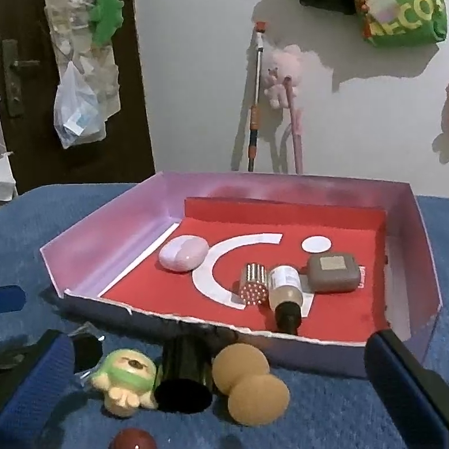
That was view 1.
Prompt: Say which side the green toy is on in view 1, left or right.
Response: Left

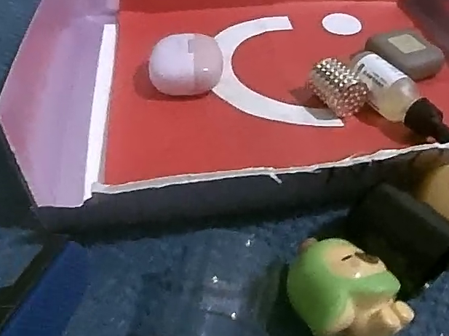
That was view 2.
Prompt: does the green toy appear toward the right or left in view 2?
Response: Right

